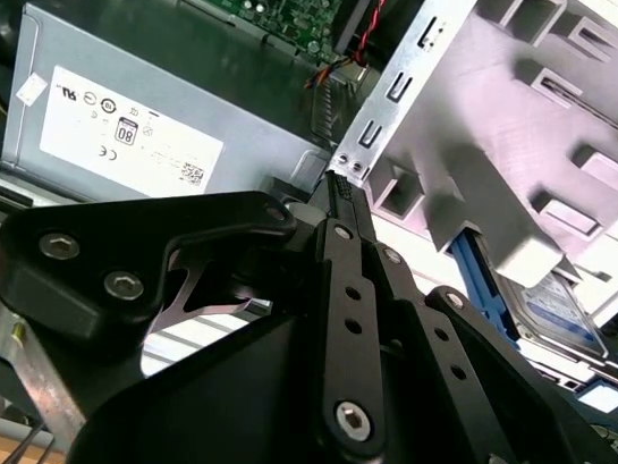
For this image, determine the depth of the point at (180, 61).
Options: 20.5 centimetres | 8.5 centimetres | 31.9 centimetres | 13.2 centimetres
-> 20.5 centimetres
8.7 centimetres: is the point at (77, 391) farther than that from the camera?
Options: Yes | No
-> No
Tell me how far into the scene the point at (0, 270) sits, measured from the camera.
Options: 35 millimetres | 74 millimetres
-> 74 millimetres
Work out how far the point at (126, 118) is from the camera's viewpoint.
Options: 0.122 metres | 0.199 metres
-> 0.199 metres
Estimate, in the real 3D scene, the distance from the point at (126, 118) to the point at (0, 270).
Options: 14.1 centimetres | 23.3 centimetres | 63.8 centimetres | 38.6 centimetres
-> 14.1 centimetres
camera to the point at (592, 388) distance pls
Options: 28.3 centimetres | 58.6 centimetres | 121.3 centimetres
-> 28.3 centimetres
